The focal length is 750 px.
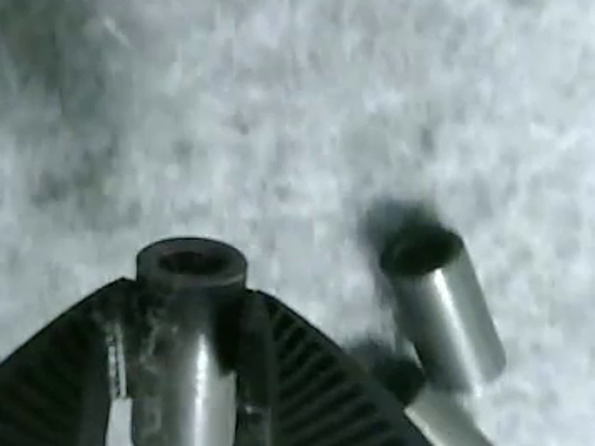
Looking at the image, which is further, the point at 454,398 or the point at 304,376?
the point at 454,398

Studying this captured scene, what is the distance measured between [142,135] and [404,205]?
0.056 meters

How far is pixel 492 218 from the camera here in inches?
6.41

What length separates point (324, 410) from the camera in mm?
99

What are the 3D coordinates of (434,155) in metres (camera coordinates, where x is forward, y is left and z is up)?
(0.154, -0.027, 0.014)

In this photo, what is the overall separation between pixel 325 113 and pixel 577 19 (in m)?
0.049

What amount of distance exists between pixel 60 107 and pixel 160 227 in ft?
0.109

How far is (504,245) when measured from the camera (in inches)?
6.56

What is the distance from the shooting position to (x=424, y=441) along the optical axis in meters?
0.093

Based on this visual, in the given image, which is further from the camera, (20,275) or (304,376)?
(20,275)

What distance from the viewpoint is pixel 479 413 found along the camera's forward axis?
192 millimetres

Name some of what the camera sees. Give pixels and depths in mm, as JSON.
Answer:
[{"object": "sleeve", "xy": [184, 375], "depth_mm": 115}]

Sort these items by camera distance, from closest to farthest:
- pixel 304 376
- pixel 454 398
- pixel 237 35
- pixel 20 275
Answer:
pixel 304 376, pixel 237 35, pixel 20 275, pixel 454 398

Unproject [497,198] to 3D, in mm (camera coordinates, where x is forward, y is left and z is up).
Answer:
(160, -41, 5)

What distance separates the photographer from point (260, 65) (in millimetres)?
142

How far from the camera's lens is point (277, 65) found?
0.465ft

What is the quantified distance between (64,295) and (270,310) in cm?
6.7

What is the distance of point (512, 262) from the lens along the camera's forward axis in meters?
0.169
